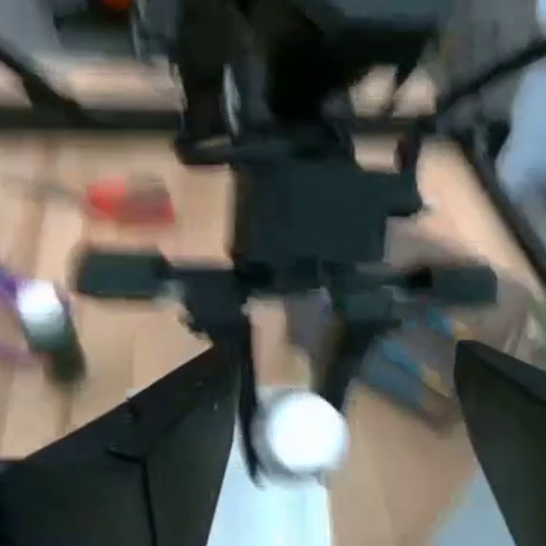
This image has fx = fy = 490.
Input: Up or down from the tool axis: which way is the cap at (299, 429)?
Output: Down
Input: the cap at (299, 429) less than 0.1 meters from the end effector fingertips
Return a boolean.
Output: True
